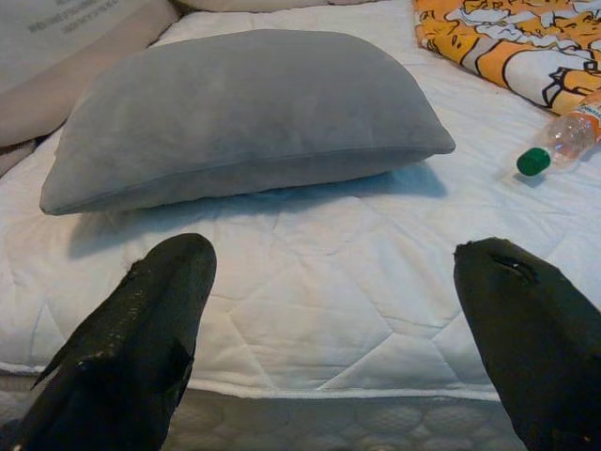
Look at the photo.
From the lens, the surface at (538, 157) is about 43 centimeters away.
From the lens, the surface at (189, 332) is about 8 centimeters away.
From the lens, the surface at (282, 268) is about 37 centimeters away.
